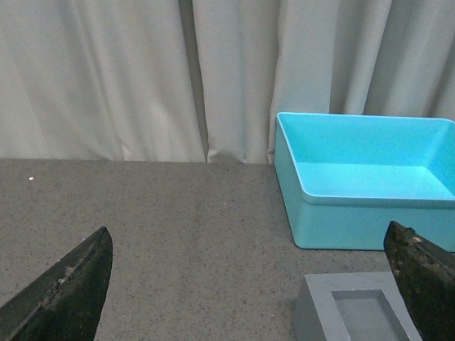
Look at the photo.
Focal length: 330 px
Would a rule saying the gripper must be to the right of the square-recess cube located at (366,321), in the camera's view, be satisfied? no
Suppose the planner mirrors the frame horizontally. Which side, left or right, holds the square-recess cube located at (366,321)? left
